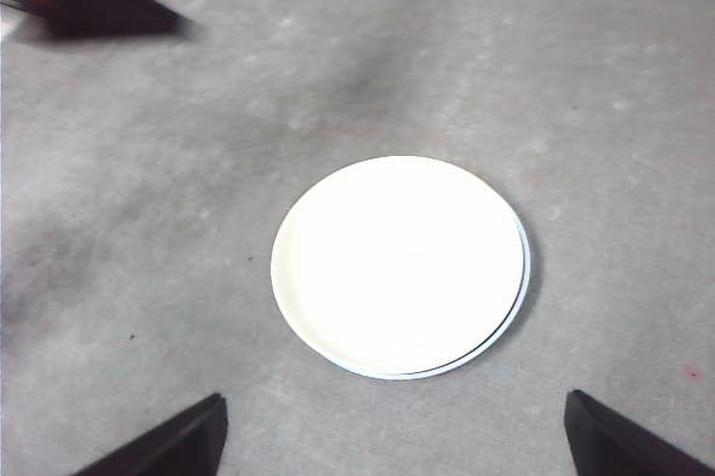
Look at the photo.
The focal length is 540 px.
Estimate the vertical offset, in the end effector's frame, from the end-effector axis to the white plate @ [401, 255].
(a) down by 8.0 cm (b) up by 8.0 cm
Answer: a
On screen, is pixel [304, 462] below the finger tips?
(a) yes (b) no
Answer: a
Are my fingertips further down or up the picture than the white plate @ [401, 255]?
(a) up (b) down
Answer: b
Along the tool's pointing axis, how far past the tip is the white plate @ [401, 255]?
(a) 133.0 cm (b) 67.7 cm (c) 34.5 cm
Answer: c
